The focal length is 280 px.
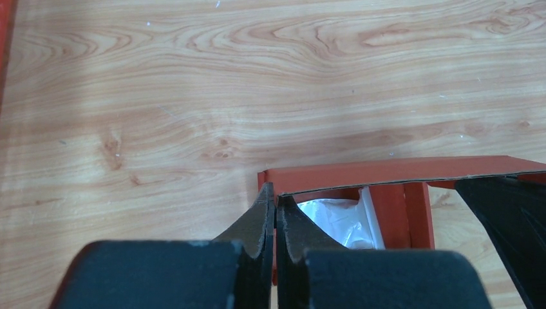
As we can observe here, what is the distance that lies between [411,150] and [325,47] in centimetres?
12.1

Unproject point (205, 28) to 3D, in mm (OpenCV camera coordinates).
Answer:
(-65, -115, 248)

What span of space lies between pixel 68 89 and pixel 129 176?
92 mm

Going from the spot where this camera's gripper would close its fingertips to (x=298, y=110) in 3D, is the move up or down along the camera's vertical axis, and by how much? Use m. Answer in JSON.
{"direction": "up", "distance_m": 0.058}

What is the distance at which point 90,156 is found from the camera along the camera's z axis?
226 mm

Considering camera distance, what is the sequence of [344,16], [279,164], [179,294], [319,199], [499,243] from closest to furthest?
[179,294] < [499,243] < [319,199] < [279,164] < [344,16]

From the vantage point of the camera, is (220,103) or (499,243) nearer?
(499,243)

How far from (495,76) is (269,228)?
28.6cm

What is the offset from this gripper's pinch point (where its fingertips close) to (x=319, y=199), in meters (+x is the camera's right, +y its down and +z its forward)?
(0.033, 0.016, 0.065)

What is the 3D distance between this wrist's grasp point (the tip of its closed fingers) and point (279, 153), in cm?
8.9

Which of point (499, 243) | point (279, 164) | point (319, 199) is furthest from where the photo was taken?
point (279, 164)

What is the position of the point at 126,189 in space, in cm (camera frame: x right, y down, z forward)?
(-12.3, 2.6, 22.4)

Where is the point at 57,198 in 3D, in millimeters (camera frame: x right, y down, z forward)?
(-176, 33, 220)

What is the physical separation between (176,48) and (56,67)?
10.2 cm

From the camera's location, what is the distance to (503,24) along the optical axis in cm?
26.8

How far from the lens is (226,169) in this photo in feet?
0.760

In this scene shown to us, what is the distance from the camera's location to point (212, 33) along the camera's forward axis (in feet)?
0.813

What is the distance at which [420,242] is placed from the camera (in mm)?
221

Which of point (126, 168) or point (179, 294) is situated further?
point (126, 168)

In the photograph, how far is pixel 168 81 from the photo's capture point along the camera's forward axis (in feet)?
0.784

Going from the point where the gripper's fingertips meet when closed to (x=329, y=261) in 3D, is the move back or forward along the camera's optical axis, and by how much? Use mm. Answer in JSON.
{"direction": "back", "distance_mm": 117}

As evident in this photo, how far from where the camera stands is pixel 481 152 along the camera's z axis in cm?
24.8

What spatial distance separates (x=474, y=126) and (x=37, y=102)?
381 mm

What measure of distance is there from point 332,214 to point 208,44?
7.08 inches

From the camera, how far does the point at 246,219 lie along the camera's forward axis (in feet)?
0.311

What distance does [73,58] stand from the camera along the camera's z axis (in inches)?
9.31

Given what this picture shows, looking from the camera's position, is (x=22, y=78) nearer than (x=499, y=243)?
No
